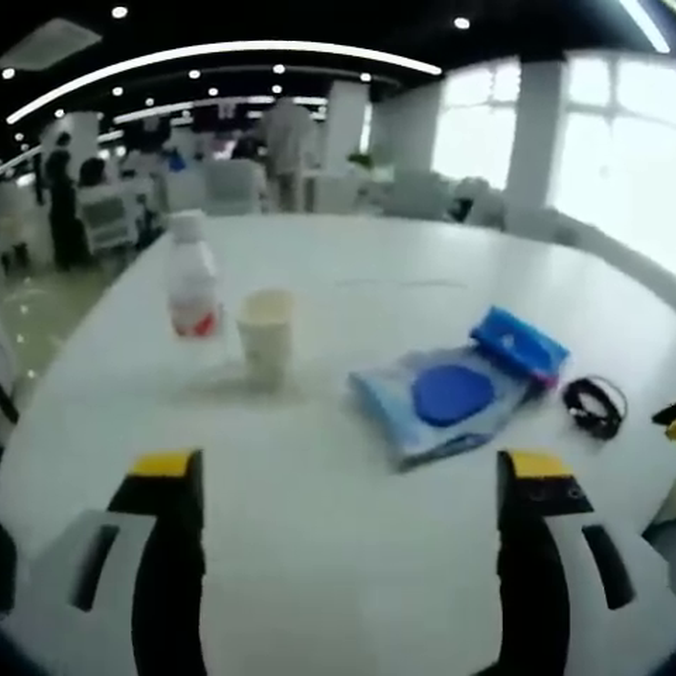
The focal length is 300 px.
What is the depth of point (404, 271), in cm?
62.3
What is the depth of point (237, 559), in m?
0.152
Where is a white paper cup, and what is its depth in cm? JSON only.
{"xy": [266, 313], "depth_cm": 28.3}
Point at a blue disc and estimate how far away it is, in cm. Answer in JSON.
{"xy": [451, 393], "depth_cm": 30.2}
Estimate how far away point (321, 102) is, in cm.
438.3
